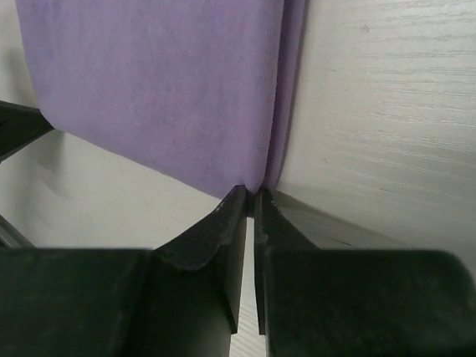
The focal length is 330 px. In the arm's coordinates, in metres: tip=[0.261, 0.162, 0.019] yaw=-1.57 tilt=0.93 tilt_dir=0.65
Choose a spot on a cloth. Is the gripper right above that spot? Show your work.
Cloth: at (162, 56)
Spot straight below the gripper: (252, 197)
Error right in the image: about -0.062 m
Error up in the image: about 0.066 m
Image right, in the arm's axes = (cos(yaw), sin(yaw)) = (cos(-1.57), sin(-1.57)) = (0.001, -1.000)
Image up, in the arm's axes = (-sin(yaw), cos(yaw)) = (1.000, 0.001)
Move = error right * image right + error up * image up = -0.062 * (0.001, -1.000) + 0.066 * (1.000, 0.001) = (0.066, 0.062) m
Target = tip + move = (0.261, 0.162) + (0.066, 0.062) = (0.327, 0.224) m
Distance to move = sqrt(0.066^2 + 0.062^2) = 0.091 m
Lined up (within 0.02 m)? 0.091 >= 0.02, so no
